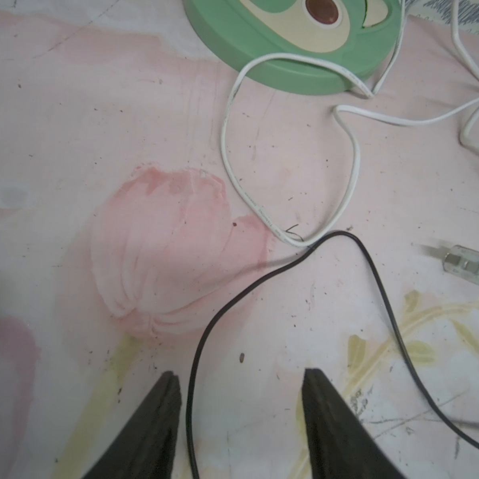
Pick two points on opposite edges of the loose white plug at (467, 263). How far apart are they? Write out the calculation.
Actual span ≈ 2.3 cm
Endpoints: (462, 278), (474, 249)
Span in pixels = √((474 - 462)² + (278 - 249)²) = 31 px
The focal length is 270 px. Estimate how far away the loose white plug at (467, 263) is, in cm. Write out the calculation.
Depth = focal length · actual span / span in pixels = 270 · 2.3 / 31 = 20.0 cm
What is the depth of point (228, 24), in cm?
23.3
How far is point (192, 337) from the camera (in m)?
0.154
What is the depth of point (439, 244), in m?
0.207
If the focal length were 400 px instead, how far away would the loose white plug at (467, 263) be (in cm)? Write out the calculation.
Depth = focal length · actual span / span in pixels = 400 · 2.3 / 31 = 29.7 cm
